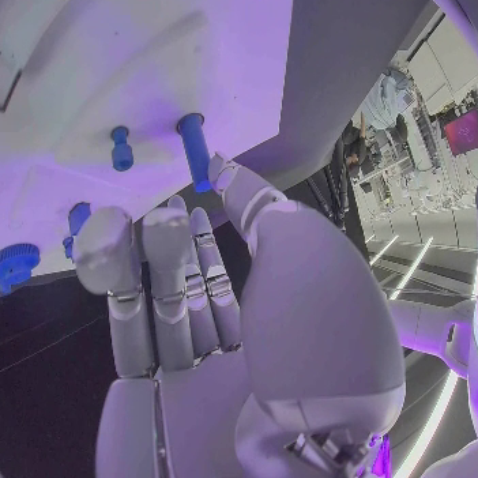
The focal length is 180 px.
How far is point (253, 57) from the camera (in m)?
0.098
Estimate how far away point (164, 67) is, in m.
0.073
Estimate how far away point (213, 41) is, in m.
0.075
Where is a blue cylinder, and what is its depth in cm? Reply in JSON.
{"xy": [189, 125], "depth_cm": 11.1}
